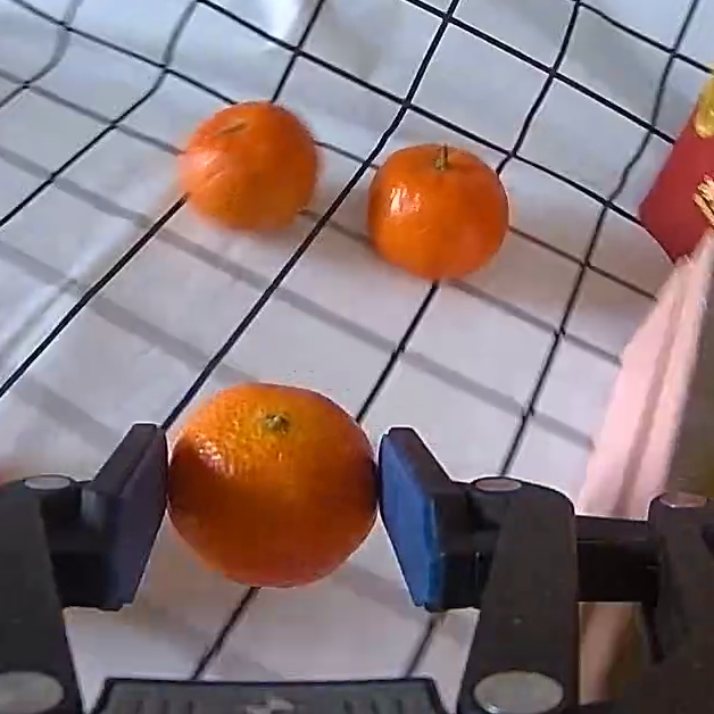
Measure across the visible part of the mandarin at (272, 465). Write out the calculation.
Actual size ≈ 3.2 cm
Edge pixels: (272, 384), (272, 587)
Size in the image = 587 - 384 = 203 px
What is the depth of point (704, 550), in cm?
7.4
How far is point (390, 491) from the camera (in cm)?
11.7
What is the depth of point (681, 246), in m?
0.312
